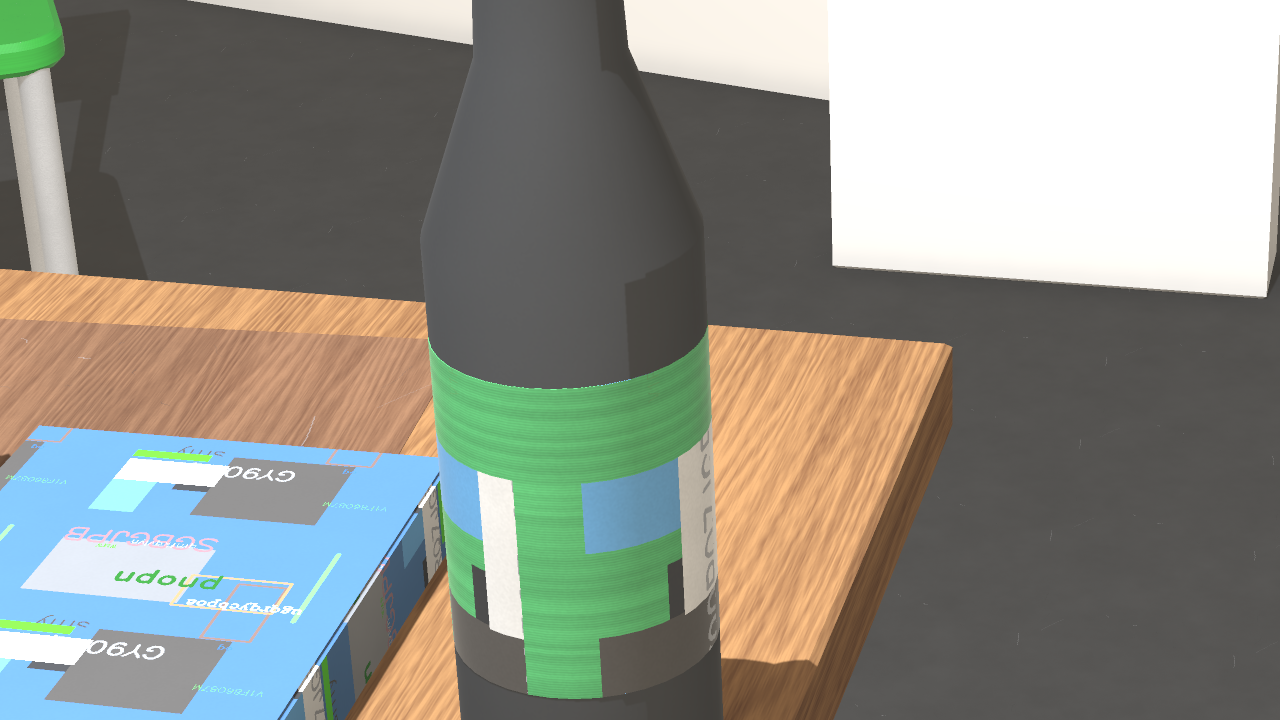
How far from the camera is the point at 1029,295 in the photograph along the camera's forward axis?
303.8cm

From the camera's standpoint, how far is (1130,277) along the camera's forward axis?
3031 millimetres

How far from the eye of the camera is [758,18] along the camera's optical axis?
3559 millimetres

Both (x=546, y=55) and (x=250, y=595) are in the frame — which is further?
(x=250, y=595)

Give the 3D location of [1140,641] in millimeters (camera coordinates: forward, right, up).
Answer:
(2431, 408, -229)

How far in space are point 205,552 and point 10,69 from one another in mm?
1821

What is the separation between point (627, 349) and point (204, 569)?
17.2cm

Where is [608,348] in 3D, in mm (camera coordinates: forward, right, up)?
(610, -6, 2)

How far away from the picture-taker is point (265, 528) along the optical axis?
755mm

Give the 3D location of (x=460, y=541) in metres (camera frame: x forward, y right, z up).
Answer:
(0.644, -0.039, -0.039)

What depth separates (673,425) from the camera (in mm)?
627

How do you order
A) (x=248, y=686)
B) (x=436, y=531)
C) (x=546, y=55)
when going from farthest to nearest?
(x=436, y=531)
(x=248, y=686)
(x=546, y=55)

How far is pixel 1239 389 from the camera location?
2827 mm

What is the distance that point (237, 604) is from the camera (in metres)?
0.72

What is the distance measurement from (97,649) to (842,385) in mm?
253

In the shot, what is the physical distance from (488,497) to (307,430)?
0.23 metres

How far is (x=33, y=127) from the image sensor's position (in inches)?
99.52

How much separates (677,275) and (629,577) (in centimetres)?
6.7

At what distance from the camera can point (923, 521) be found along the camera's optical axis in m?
2.63

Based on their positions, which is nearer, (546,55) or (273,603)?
(546,55)

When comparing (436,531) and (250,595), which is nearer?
(250,595)

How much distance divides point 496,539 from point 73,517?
0.17 meters

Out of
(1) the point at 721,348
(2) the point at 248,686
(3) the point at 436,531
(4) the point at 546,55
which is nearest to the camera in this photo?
(4) the point at 546,55
